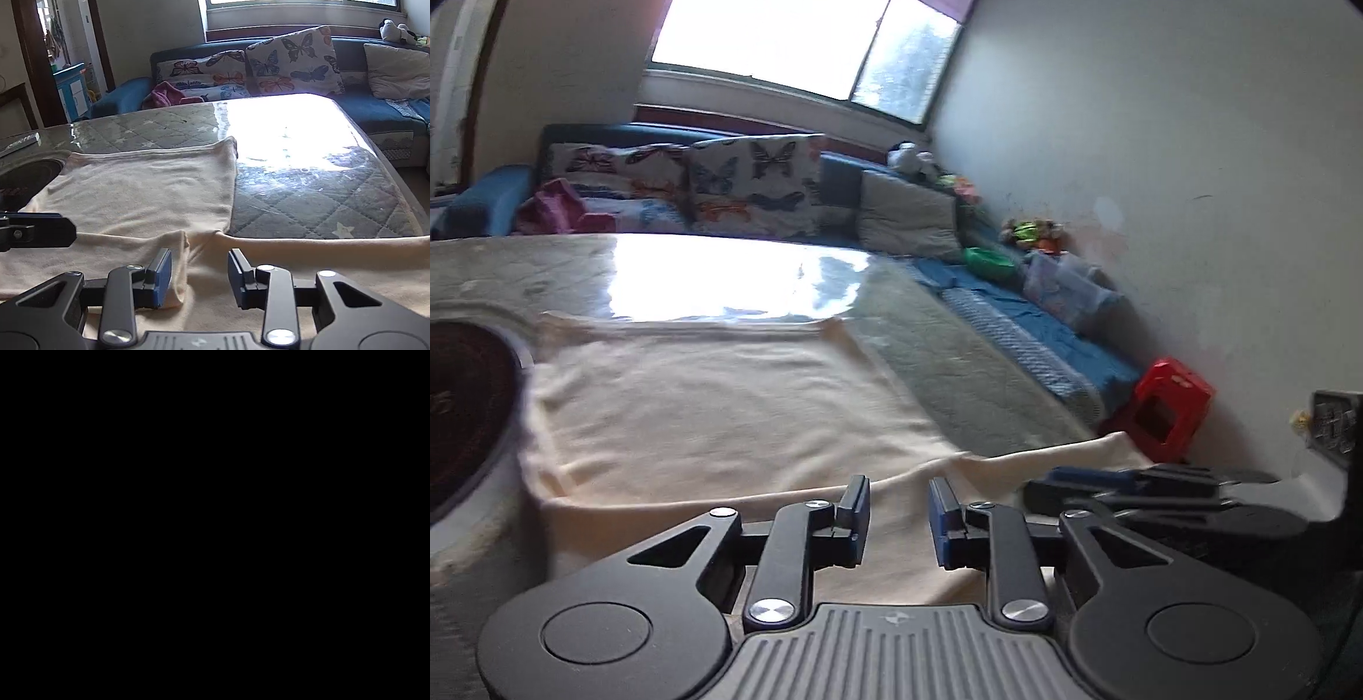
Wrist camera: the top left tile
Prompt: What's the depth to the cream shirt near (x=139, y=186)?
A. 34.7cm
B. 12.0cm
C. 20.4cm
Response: A

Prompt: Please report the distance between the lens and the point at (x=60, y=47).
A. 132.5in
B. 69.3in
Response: A

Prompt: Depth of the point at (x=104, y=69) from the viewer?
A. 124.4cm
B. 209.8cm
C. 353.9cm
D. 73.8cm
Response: B

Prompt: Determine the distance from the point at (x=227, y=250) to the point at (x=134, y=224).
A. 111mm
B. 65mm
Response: A

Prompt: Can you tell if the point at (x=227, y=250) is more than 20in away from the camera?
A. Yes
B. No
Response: B

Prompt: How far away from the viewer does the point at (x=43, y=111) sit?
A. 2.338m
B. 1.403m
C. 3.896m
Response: A

